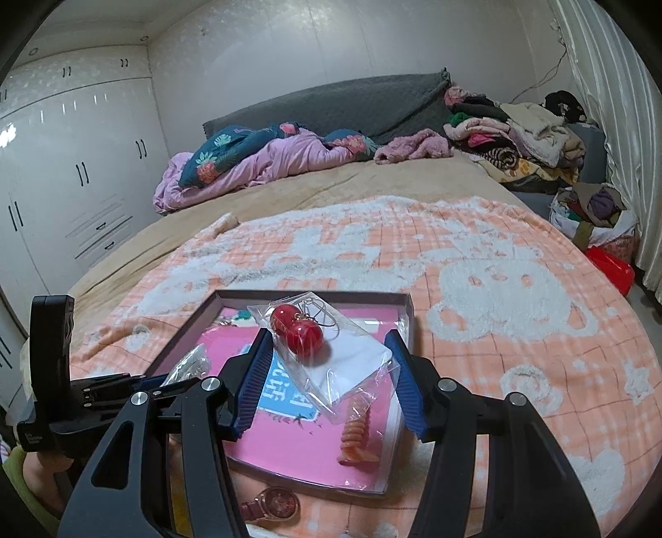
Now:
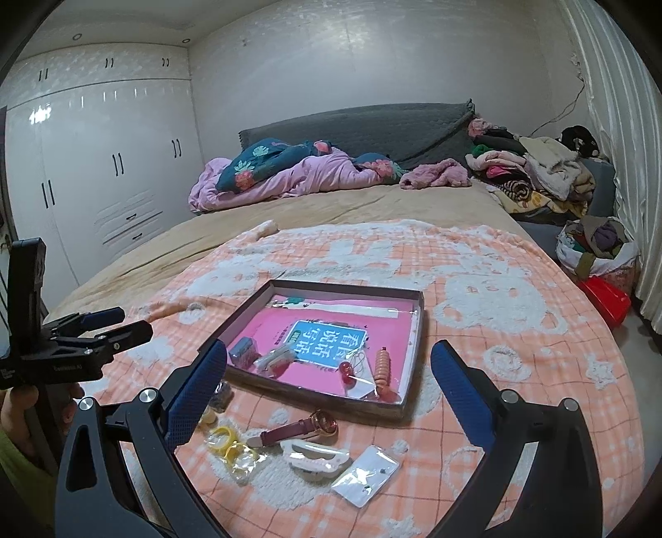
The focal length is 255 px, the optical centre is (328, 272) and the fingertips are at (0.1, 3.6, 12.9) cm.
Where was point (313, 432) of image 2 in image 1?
[263, 518]
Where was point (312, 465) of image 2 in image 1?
out of view
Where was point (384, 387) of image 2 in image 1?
[360, 451]
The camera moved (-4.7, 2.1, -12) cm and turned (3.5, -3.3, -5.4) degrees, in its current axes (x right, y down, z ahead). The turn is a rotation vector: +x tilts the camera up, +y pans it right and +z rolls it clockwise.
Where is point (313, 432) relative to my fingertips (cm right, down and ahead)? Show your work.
In image 1: (263, 518)
Lens distortion: too large to triangulate
Estimated depth ≈ 23.5 cm
Right of the camera ≈ -1.6 cm
Down from the camera ≈ 17.4 cm
Offset = (right, down, depth) − fingertips = (-1.6, 17.4, 23.5) − (0.1, 3.6, 12.9) = (-1.7, 13.8, 10.6) cm
Would closing now pinch that exact spot? no
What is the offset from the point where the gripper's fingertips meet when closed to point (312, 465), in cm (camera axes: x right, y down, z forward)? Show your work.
In image 1: out of view, so can't triangulate
Estimated depth ≈ 19.9 cm
Right of the camera ≈ -1.6 cm
Down from the camera ≈ 19.3 cm
Offset = (right, down, depth) − fingertips = (-1.6, 19.3, 19.9) − (0.1, 3.6, 12.9) = (-1.7, 15.7, 7.0) cm
Would closing now pinch that exact spot? no
